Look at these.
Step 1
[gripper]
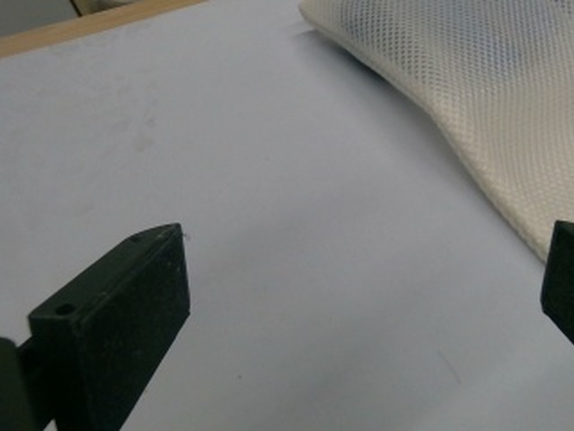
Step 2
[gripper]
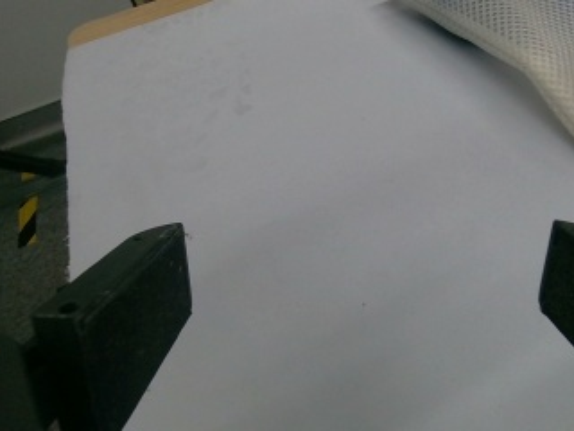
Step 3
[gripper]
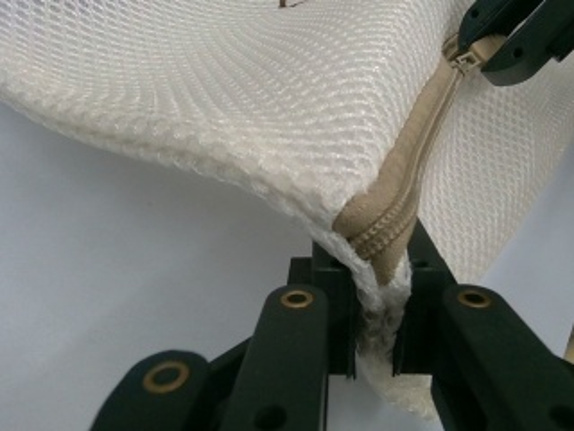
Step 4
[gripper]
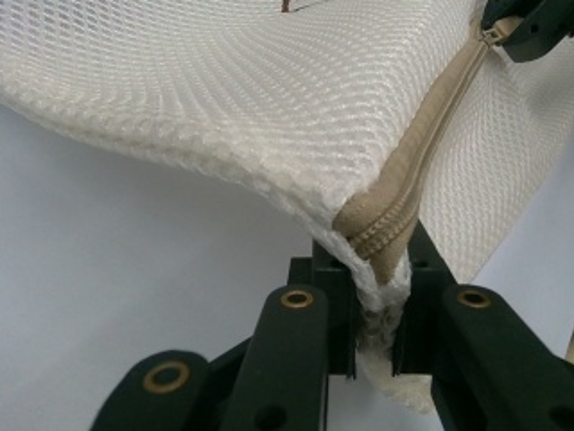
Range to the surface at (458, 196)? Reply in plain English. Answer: 6.4 inches or so.
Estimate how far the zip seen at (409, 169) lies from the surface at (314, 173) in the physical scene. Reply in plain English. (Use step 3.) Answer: Straight line: 1.0 inches.
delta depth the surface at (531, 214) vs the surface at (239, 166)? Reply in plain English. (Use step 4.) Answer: My estimate is 4.0 inches.
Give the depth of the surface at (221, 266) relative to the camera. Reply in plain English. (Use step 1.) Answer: 7.5 inches or so.
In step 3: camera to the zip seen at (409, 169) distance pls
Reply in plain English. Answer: Maybe 3.3 inches.
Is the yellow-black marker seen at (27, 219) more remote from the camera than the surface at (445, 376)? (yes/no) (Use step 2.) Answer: yes
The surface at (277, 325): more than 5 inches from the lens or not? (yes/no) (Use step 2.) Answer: yes
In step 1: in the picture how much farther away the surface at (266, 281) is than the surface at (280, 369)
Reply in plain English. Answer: 1.0 inches farther.
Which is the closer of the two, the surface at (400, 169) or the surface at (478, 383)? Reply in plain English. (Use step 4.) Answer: That's the surface at (478, 383).
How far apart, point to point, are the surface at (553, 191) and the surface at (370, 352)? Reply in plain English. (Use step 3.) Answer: ~6.5 inches
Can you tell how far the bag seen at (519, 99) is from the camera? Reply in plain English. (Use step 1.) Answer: 8.6 inches from the camera.
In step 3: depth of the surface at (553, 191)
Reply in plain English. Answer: It's 7.5 inches away.
